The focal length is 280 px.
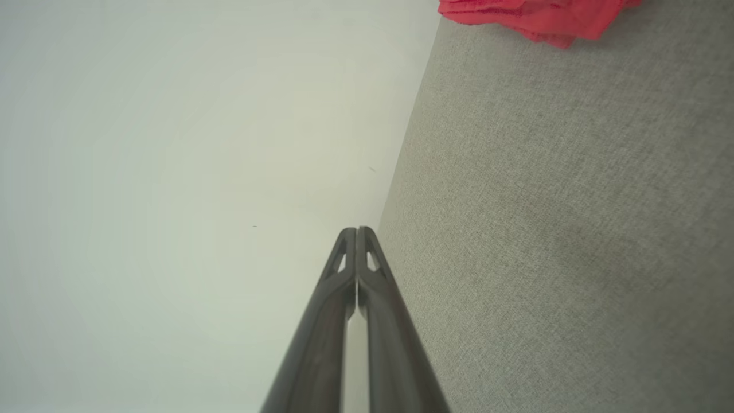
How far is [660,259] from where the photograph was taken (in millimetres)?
114

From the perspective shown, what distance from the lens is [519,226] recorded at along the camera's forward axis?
18.7 centimetres

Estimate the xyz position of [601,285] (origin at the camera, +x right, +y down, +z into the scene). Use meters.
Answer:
(0.114, 0.028, 0.135)

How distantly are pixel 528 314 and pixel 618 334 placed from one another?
4.9cm

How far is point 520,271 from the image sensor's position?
18.1 cm

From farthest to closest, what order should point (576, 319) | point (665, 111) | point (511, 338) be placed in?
point (511, 338) → point (576, 319) → point (665, 111)

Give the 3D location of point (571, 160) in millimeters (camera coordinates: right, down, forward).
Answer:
(116, -38, 158)

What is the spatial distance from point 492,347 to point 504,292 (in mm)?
40

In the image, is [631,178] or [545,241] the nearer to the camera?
[631,178]

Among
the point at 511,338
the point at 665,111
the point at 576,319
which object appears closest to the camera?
the point at 665,111

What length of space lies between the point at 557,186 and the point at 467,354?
0.452ft

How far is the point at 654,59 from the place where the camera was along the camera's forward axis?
122 mm

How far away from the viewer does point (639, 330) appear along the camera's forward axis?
0.119 meters

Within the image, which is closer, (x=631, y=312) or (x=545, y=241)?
(x=631, y=312)

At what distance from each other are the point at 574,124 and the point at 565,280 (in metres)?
0.089

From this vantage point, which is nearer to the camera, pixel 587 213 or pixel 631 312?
pixel 631 312

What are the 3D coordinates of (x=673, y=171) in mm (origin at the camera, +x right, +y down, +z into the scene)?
(128, -24, 112)

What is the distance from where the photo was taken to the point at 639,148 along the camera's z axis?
0.126m

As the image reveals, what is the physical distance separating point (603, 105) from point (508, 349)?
5.94 inches

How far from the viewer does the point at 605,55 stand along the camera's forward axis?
0.144 meters

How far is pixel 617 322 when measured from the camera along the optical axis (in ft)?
0.415

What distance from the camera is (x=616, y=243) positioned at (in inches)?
5.15

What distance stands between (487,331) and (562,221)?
0.093 metres
